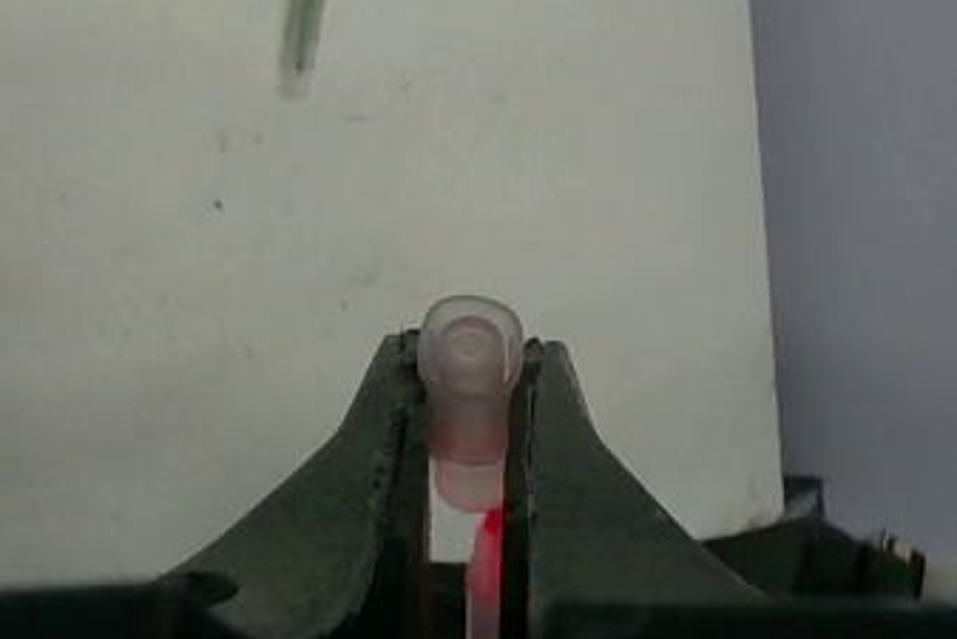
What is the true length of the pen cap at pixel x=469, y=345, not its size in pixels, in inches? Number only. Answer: 1.0
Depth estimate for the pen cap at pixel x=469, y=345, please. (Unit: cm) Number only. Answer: 12.6
